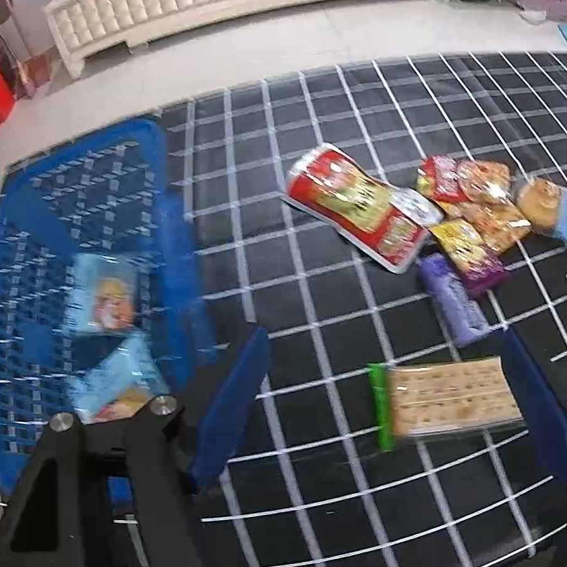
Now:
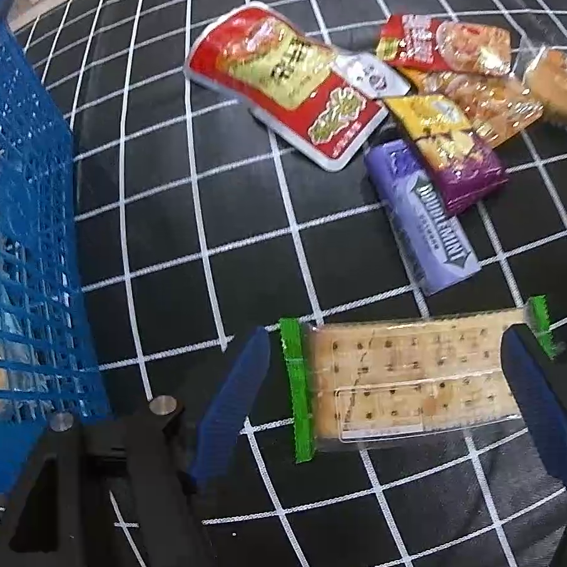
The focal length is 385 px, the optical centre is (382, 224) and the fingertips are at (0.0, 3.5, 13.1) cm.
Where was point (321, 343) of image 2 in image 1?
[395, 377]
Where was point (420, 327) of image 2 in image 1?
[455, 366]
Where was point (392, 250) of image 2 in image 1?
[435, 323]
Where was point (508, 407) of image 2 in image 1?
[513, 413]
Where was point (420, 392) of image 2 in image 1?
[457, 404]
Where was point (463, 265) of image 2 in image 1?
[480, 328]
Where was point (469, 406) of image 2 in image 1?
[487, 412]
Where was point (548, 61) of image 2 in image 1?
[535, 186]
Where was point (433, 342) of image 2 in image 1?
[463, 374]
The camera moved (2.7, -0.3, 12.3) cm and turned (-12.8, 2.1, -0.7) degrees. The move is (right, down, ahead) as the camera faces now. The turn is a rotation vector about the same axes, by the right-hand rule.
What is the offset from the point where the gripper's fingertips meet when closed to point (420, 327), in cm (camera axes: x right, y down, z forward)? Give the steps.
Match in image 1: (455, 366)
Lens distortion: too large to triangulate
Depth ≈ 17.5 cm
Right of the camera = (x - centre x) × depth / focal length = (420 - 382) × 17.5 / 385 = 1.7 cm
Down from the camera = (y - centre y) × depth / focal length = (327 - 224) × 17.5 / 385 = 4.7 cm
Offset = (right, down, depth) - fingertips = (1.7, 4.7, 17.5) - (0.0, 3.5, 13.1) = (1.7, 1.2, 4.4) cm
Between the fingers? no
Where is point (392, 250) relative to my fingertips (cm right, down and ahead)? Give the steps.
Match in image 1: (435, 323)
Lens distortion: too large to triangulate
Depth ≈ 19.9 cm
Right of the camera = (x - centre x) × depth / focal length = (392 - 382) × 19.9 / 385 = 0.5 cm
Down from the camera = (y - centre y) × depth / focal length = (250 - 224) × 19.9 / 385 = 1.3 cm
Offset = (right, down, depth) - fingertips = (0.5, 1.3, 19.9) - (0.0, 3.5, 13.1) = (0.5, -2.2, 6.8) cm
Between the fingers? no
